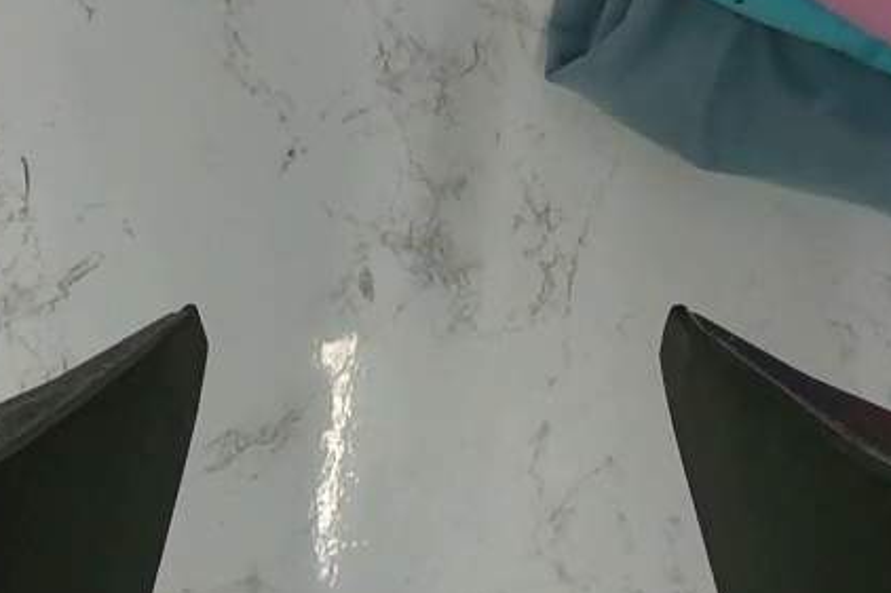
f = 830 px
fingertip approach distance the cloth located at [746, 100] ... 5.6in
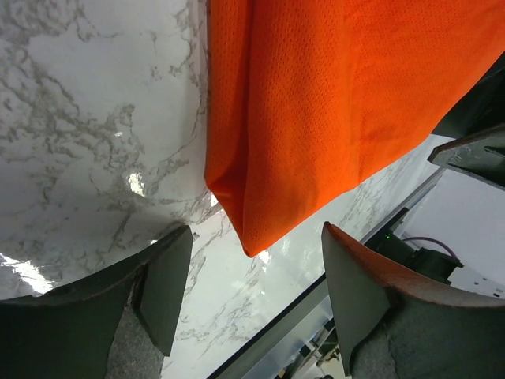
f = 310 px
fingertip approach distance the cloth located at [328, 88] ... 0.7in
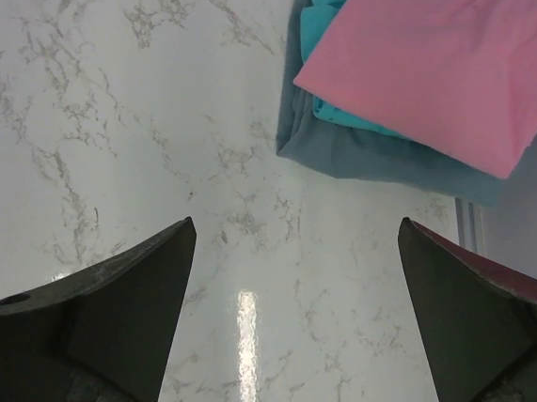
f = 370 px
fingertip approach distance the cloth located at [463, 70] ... 8.2in
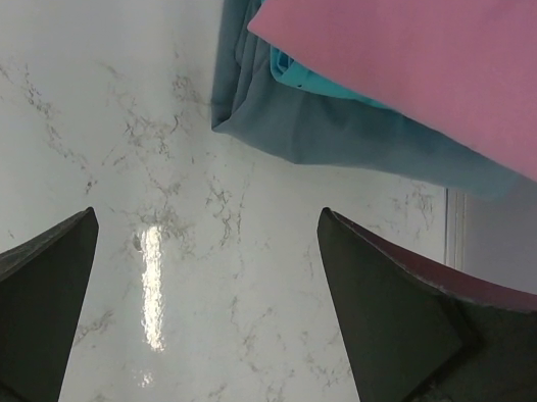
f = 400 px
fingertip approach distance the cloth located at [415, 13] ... 5.2in
